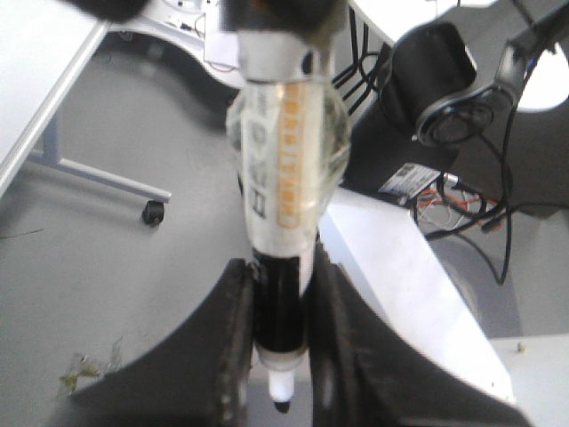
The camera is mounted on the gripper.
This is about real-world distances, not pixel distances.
The Euclidean distance from the spot at pixel <308, 255> to the spot at pixel <408, 386> measures 4.5 cm.
The distance of the spot at pixel <68, 157> from the spot at pixel <38, 389> is about 61.4 cm.
The distance between the lens and the spot at pixel <38, 389> is 88.7 cm.
Between the spot at pixel <68, 157> and the spot at pixel <308, 255>, the object deeper in the scene is the spot at pixel <68, 157>.
